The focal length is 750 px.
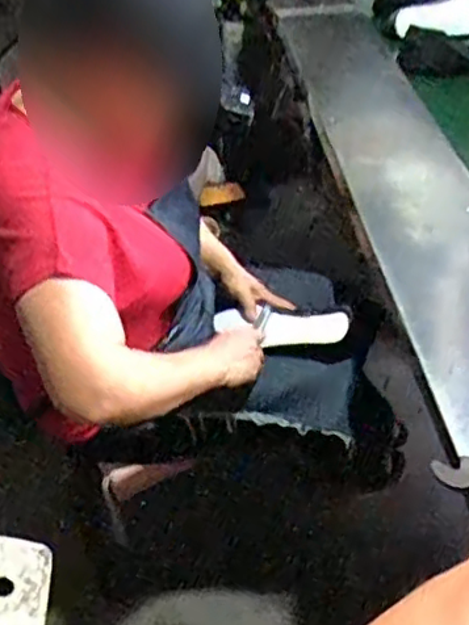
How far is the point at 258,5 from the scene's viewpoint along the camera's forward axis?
8.073ft

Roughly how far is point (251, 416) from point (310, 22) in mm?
1121

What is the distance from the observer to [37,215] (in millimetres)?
911

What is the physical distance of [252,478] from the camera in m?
1.281

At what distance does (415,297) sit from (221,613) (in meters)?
0.843

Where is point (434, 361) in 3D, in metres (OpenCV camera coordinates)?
(0.269, 0.067, 0.990)

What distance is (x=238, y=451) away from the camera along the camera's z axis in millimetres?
1252

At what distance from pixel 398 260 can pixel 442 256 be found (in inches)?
3.90

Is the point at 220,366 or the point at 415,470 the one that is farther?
the point at 415,470

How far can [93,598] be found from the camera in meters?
1.408

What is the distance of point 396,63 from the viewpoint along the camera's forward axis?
1.838 m

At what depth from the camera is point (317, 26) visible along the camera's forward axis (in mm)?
1887

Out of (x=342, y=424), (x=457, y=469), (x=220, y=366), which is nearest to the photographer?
(x=457, y=469)

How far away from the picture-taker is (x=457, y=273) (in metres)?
1.662

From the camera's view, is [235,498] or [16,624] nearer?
[16,624]

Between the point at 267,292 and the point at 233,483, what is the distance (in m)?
0.341

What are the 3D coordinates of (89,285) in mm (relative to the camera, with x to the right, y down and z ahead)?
(-174, -30, 926)

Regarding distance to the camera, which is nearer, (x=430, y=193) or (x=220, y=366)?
(x=220, y=366)

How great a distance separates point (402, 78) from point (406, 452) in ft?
3.328

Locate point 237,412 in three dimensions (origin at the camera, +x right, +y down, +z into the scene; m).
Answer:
(0.004, 0.163, 1.197)

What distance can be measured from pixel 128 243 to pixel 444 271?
0.871m

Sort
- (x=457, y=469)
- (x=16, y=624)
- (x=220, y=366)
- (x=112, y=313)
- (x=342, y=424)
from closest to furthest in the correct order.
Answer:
(x=16, y=624) → (x=457, y=469) → (x=112, y=313) → (x=220, y=366) → (x=342, y=424)

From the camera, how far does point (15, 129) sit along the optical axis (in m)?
0.926
